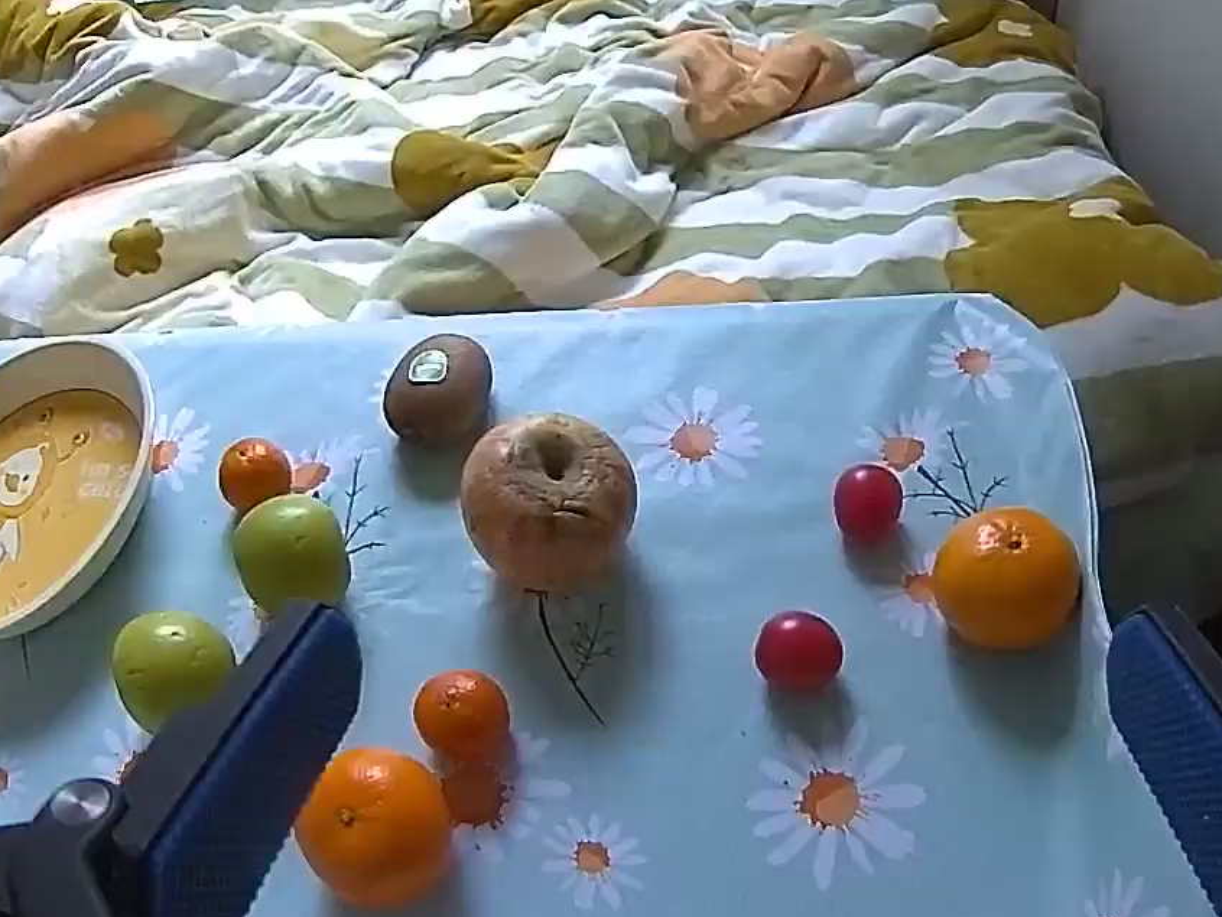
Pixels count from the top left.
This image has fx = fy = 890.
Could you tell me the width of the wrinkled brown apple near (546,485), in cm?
Around 6.9 cm, I'd say.
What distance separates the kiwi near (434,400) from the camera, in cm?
Depth: 39.8 cm.
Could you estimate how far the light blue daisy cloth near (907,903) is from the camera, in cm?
27.2 cm from the camera.
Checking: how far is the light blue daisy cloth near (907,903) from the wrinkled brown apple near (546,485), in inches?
8.2 in or so.
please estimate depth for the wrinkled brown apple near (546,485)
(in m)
Looks like 0.333 m.
